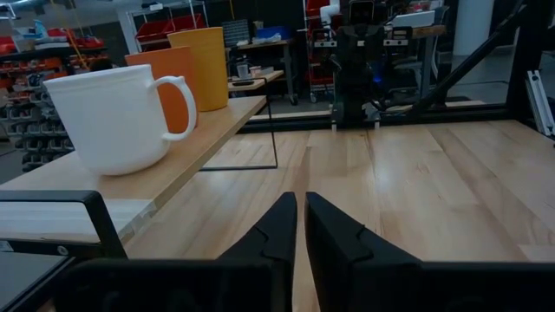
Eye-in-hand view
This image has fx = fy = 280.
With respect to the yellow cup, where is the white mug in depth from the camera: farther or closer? closer
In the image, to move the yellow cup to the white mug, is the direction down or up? down
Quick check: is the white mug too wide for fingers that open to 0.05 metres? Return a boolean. True
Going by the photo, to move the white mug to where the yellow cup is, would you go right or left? right
